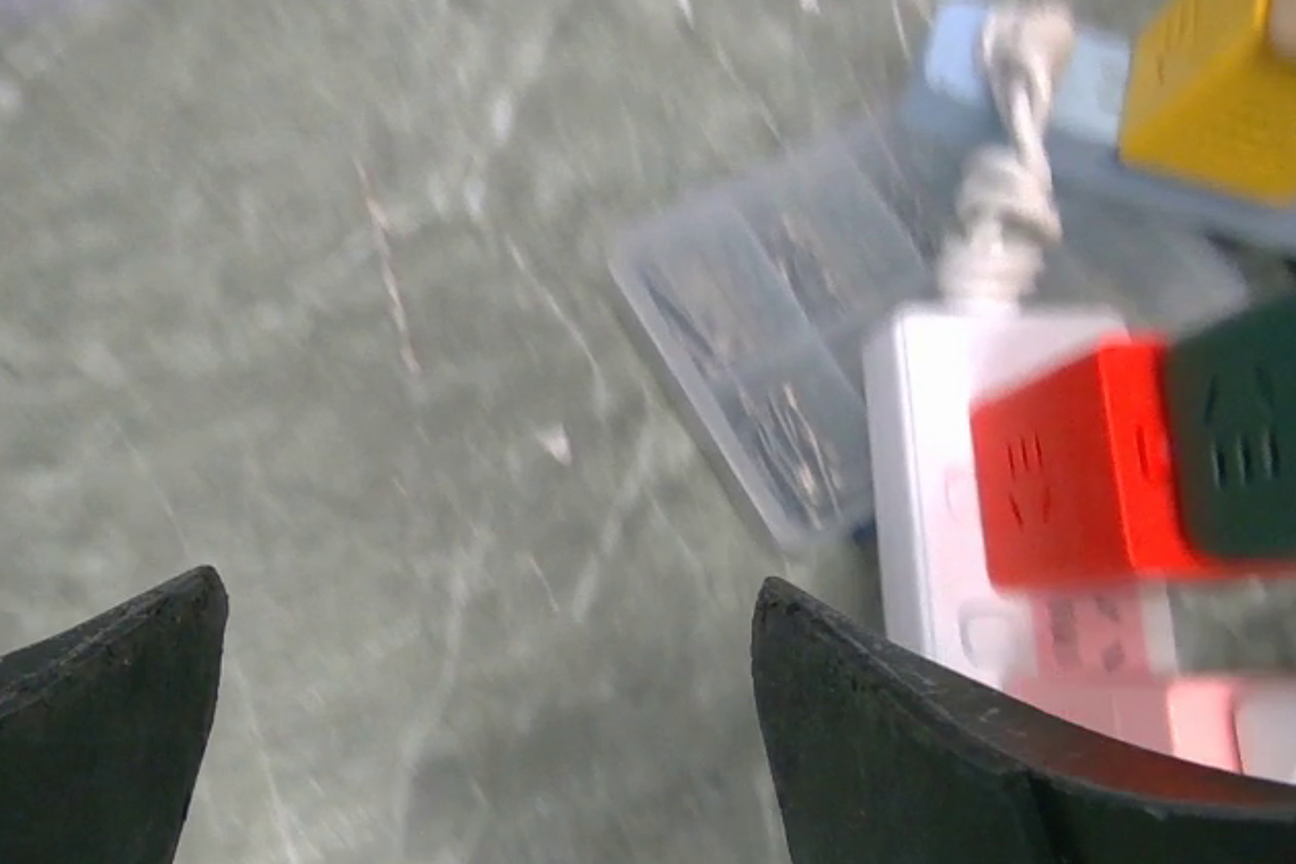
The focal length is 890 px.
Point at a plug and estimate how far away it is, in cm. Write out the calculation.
Pixel: (1278, 393)
Edges: (1279, 298), (1279, 557)
Apparent size = 557 - 298 = 259 px
Real size ≈ 5.4 cm
Depth = focal length × real size / apparent size = 890 × 5.4 / 259 = 18.6 cm
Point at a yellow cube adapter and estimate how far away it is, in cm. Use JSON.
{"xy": [1247, 122], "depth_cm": 27.1}
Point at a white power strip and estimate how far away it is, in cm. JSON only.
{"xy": [939, 356], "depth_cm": 27.5}
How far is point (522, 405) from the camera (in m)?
0.354
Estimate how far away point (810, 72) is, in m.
0.399
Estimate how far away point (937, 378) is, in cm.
27.4
